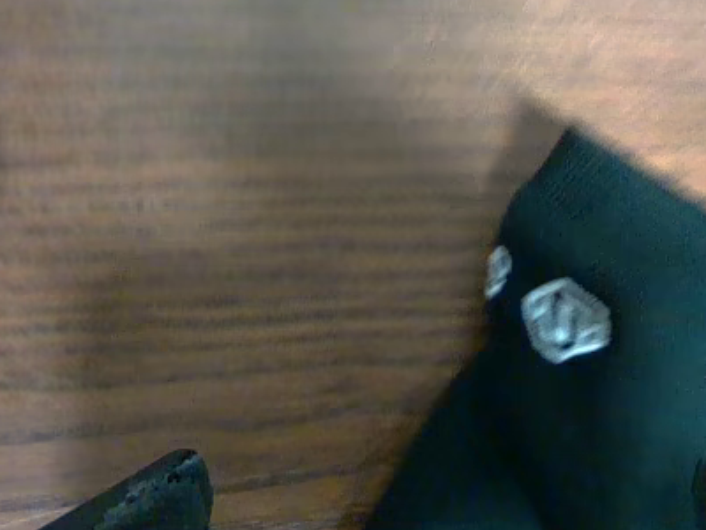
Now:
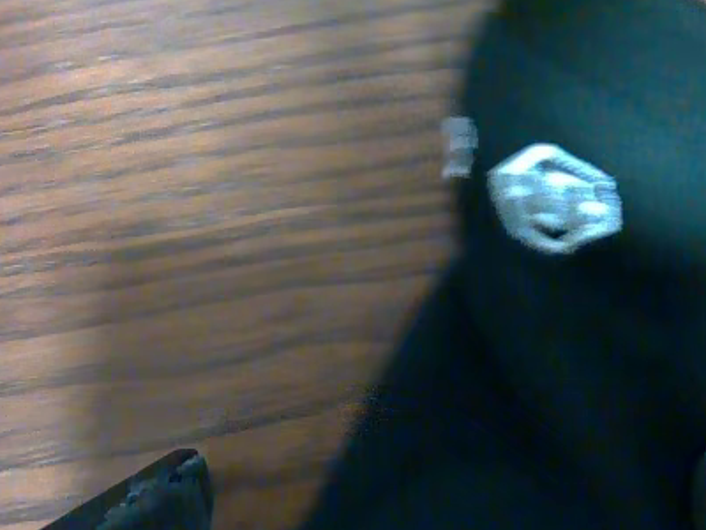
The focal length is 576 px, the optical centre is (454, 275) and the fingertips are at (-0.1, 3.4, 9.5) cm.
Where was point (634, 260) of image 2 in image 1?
[616, 371]
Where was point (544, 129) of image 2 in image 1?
[564, 268]
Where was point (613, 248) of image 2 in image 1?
[602, 360]
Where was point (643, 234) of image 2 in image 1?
[625, 351]
